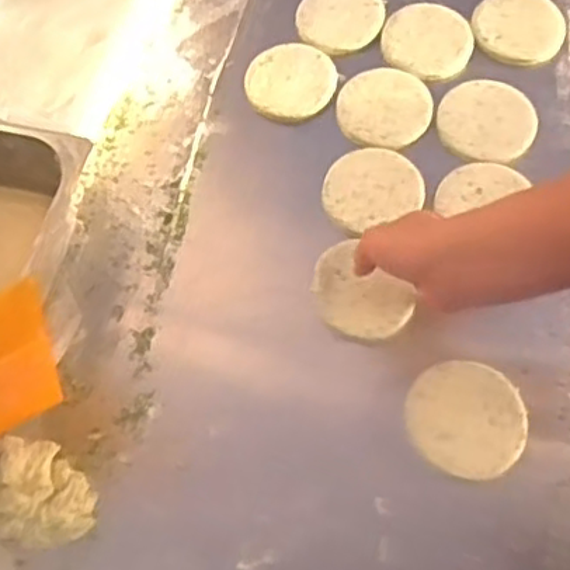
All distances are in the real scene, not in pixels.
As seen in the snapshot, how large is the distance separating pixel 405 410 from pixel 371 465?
0.176ft

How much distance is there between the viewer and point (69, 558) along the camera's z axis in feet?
2.266

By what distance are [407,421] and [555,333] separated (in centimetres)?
15.7

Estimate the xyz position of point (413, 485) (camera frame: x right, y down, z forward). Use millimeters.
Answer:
(105, 160, 699)

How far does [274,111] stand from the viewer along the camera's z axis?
841mm

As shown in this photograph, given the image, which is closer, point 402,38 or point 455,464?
point 455,464

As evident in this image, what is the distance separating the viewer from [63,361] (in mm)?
741

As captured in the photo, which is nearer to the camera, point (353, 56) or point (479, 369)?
point (479, 369)

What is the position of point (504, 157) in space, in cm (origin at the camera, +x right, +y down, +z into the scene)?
(21.8, -12.7, 79.8)

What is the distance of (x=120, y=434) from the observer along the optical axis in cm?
72.8

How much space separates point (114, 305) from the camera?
0.775m

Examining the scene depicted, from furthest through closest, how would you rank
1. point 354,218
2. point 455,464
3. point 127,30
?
point 127,30 > point 354,218 > point 455,464

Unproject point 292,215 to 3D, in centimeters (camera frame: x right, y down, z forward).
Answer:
(0.8, -7.1, 81.0)

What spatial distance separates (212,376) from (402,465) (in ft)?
0.602

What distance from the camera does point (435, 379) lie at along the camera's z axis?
709 millimetres

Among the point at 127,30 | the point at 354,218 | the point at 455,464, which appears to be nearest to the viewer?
the point at 455,464

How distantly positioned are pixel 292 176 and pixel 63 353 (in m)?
0.282

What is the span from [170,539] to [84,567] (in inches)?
2.81

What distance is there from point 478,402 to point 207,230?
0.302 metres

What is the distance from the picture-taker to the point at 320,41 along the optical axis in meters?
0.865

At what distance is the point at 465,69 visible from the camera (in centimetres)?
83.3

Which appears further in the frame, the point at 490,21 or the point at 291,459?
the point at 490,21

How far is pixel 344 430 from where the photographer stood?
28.68 inches
